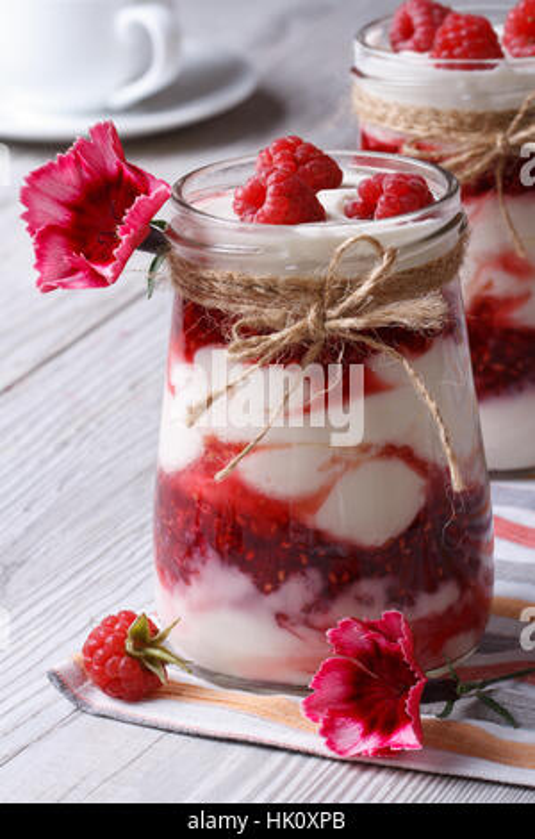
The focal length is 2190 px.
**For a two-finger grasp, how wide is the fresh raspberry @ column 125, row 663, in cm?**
1.8 centimetres

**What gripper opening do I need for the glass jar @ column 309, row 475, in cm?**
6.4 centimetres

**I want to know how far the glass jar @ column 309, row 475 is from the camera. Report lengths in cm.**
42.8 centimetres

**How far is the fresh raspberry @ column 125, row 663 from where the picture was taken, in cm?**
44.6 centimetres

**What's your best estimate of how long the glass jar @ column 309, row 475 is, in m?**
0.105 metres

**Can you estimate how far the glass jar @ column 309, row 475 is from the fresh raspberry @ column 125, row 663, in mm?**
56 millimetres

